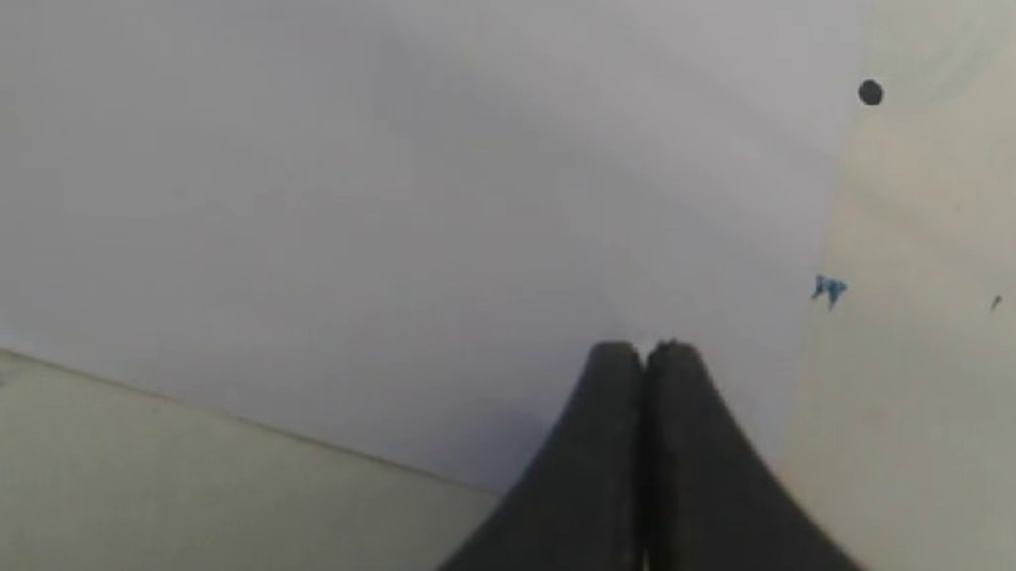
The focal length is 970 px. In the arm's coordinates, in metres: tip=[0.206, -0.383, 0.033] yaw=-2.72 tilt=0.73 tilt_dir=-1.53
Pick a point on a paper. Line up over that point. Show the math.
Paper: at (399, 62)
Spot straight below the gripper: (633, 417)
Offset right in the image ~ -0.033 m
Offset up in the image ~ 0.044 m
Image right, in the arm's axes = (cos(yaw), sin(yaw)) = (cos(-2.72), sin(-2.72)) = (-0.912, -0.409)
Image up, in the arm's axes = (-sin(yaw), cos(yaw)) = (0.409, -0.912)
Move = offset right * image right + offset up * image up = -0.033 * (-0.912, -0.409) + 0.044 * (0.409, -0.912) = (0.048, -0.027) m
Goal = tip + move = (0.206, -0.383) + (0.048, -0.027) = (0.254, -0.410) m
Length of the move = sqrt(0.048**2 + (-0.027)**2) = 0.055 m
Lined up to begin with (within 0.02 m)? 0.055 >= 0.02, so no
